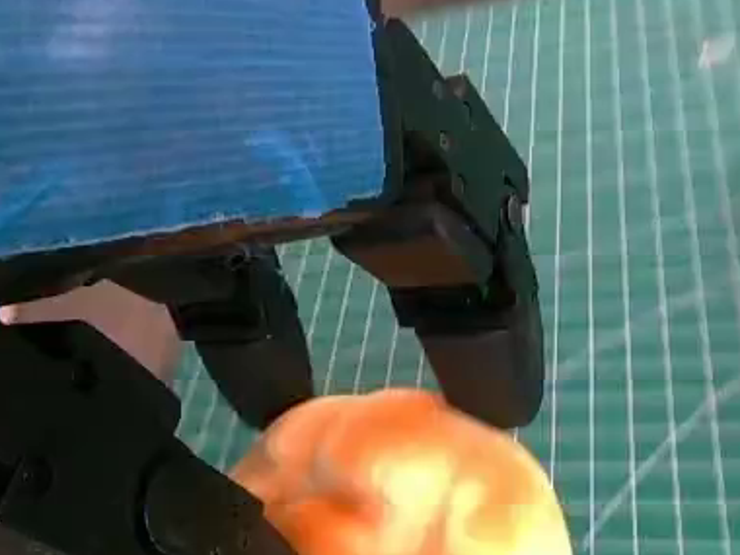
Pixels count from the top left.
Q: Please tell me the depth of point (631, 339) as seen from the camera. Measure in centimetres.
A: 20.3 cm
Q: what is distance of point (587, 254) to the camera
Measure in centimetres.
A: 22.6 cm
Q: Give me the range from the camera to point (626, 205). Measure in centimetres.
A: 23.3 cm
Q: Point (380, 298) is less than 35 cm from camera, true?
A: yep
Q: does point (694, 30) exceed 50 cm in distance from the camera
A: nope
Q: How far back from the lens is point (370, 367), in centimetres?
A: 22.7 cm
